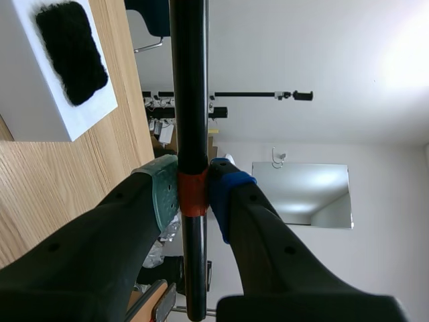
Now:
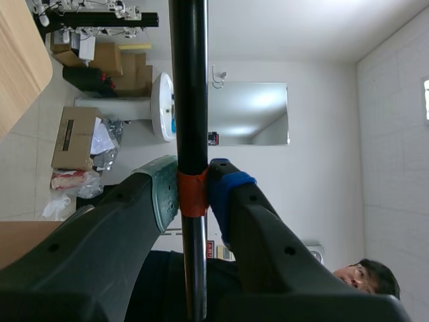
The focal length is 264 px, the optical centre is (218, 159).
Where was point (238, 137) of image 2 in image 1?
[297, 215]
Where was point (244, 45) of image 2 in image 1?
[304, 130]
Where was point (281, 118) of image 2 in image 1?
[342, 197]
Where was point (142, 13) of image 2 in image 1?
[214, 107]
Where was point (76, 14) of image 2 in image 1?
[163, 109]
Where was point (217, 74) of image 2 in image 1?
[277, 155]
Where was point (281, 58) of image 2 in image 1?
[340, 141]
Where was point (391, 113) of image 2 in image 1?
out of view
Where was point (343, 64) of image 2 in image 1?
[409, 147]
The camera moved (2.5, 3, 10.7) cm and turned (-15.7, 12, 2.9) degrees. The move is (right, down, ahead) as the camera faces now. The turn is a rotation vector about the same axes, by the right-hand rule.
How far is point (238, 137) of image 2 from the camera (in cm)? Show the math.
Same point in image 1: (297, 215)
Lens distortion: small
Without the rotation = (297, 215) rotated by (15.7, -12, -2.9) degrees = (239, 138)
Shift in x = 239 - 238 = 1 px, too small to triangulate
Depth ≈ 270.5 cm
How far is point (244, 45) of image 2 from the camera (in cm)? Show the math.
Same point in image 1: (304, 130)
Lens distortion: small
Without the rotation = (304, 130) rotated by (15.7, -12, -2.9) degrees = (246, 52)
Shift in y = 52 - 45 = 7 px, too small to triangulate
Depth ≈ 236.4 cm
